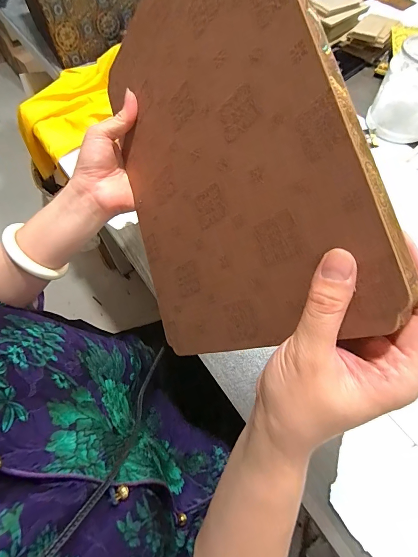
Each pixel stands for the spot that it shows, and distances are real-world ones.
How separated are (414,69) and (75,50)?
691 mm

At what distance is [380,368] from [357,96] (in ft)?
2.53

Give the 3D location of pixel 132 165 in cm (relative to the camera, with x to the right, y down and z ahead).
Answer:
(-8.5, -12.6, 34.4)

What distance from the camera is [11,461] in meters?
0.20

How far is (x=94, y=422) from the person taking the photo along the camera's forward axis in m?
0.27

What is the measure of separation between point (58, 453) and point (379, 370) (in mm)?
211

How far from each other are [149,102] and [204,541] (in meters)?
0.38

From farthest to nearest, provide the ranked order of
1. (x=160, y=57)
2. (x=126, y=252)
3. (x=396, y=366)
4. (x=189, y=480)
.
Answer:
1. (x=126, y=252)
2. (x=189, y=480)
3. (x=160, y=57)
4. (x=396, y=366)

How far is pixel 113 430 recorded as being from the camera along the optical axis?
0.29 meters

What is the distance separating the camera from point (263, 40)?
196 millimetres

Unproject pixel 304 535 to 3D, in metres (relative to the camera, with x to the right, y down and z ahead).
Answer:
(0.271, 0.729, 0.984)

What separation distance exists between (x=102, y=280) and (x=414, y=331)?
1249 mm

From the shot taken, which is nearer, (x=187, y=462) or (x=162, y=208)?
(x=162, y=208)

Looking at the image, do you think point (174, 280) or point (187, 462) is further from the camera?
point (187, 462)

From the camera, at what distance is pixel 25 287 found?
0.36 m

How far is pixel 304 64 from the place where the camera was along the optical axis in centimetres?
17.6

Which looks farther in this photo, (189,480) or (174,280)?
(189,480)

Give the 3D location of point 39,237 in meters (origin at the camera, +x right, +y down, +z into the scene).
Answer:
(-0.186, -0.048, 0.346)

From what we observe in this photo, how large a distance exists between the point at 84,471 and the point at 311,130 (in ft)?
0.86

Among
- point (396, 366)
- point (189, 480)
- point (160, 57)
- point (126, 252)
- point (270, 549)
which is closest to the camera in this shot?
point (396, 366)

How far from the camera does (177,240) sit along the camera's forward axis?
0.983 ft

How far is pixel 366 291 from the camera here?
170 mm

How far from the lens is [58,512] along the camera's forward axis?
0.631 feet
